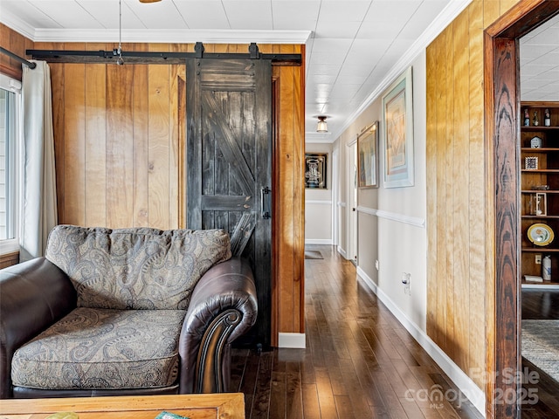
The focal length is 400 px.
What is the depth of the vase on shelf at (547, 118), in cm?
525.8
